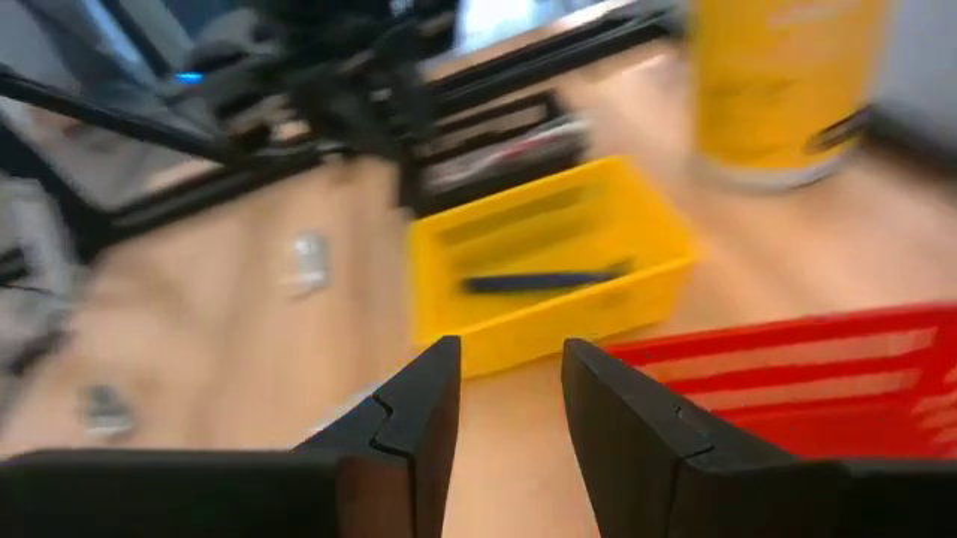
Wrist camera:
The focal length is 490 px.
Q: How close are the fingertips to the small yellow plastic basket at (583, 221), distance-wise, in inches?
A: approximately 10.1 inches
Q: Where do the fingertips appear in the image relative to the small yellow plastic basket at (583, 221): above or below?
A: below
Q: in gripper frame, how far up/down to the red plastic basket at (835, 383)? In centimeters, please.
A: down by 7.2 centimeters
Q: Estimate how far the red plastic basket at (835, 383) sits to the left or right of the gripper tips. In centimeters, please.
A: right by 15.8 centimeters
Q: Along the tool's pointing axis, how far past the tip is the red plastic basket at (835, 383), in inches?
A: approximately 3.9 inches
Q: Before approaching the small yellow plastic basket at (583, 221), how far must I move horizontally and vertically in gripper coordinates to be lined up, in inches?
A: right by 2.6 inches, down by 1.3 inches
